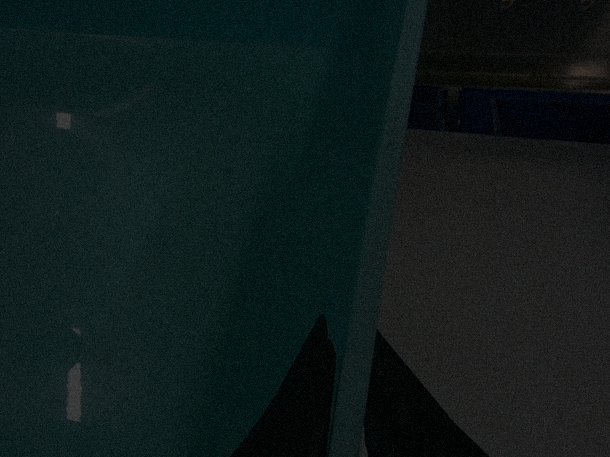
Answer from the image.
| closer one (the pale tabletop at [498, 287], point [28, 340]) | point [28, 340] |
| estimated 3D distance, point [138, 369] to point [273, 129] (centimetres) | 12.0 |
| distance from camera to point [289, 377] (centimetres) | 7.4 |
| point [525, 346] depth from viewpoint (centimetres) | 30.2 |
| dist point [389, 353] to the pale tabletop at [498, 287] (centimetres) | 29.4 |
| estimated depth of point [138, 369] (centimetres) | 16.0 |
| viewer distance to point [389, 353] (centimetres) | 7.9 |
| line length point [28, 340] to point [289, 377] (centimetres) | 15.2 |
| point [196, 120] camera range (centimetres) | 18.7 |
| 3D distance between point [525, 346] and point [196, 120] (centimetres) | 29.3 |
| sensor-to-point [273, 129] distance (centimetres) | 18.2 |
